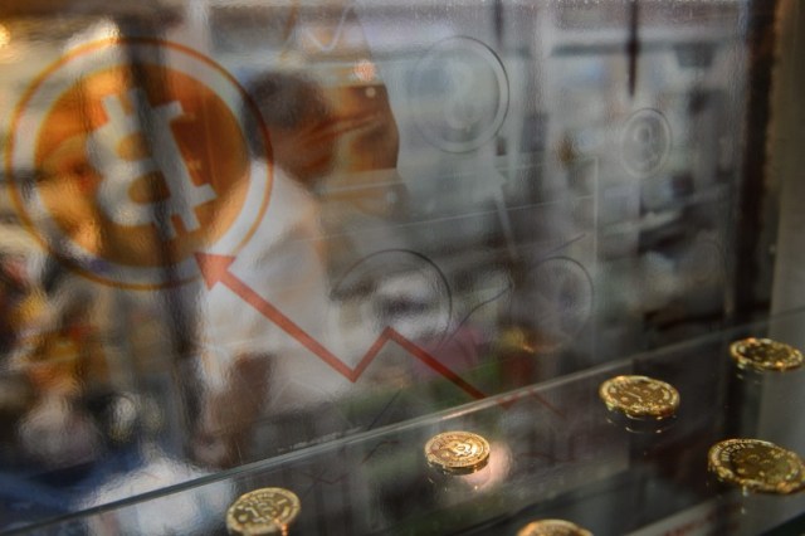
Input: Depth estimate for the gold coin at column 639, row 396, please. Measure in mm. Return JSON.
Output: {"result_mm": 458}
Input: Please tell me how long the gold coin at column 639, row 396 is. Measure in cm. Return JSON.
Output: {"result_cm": 4.0}
